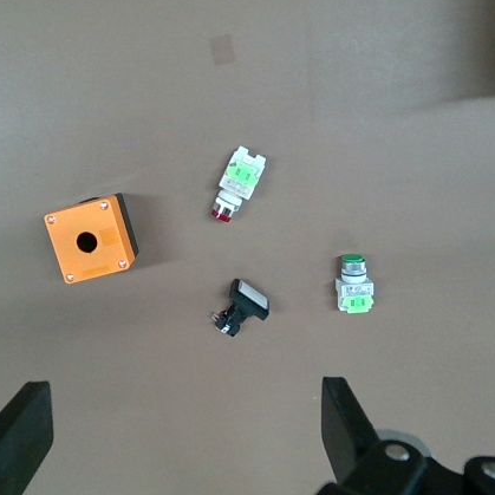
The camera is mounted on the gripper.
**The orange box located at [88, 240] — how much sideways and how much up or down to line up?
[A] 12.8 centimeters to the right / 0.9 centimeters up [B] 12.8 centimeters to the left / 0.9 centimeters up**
[B] 12.8 centimeters to the left / 0.9 centimeters up

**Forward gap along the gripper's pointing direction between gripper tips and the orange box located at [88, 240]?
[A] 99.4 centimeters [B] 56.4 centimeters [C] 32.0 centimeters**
[C] 32.0 centimeters

